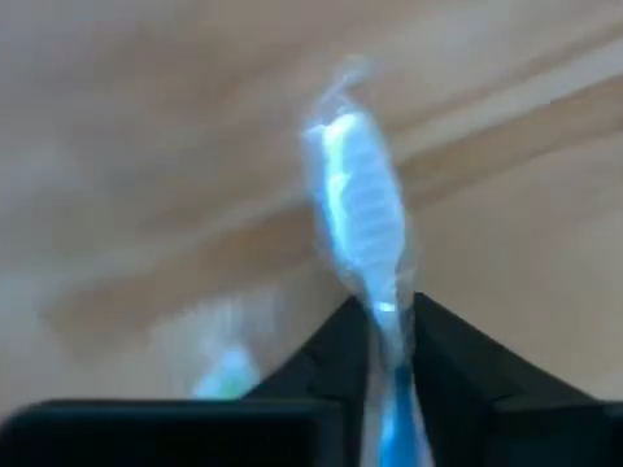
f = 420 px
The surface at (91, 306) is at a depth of 9.0 cm.
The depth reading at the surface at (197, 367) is 9.5 cm.
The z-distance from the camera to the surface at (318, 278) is 9.4 cm.
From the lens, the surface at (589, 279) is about 11.2 cm away.
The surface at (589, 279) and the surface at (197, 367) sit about 10.6 cm from each other.
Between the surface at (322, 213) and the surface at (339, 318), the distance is 2.4 cm.
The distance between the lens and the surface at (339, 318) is 8.4 cm.
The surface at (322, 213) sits 9.5 cm from the camera.
